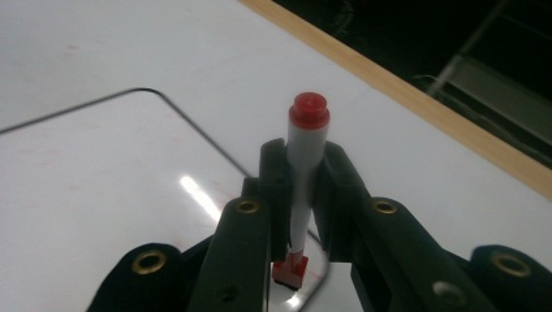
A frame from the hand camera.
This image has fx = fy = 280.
distance from the board seen at (98, 169) to the red cap seen at (309, 113): 15.7 cm
nearest to cam (the board seen at (98, 169)|the red cap seen at (309, 113)): The red cap
the red cap seen at (309, 113) grip opening: 1.1 cm
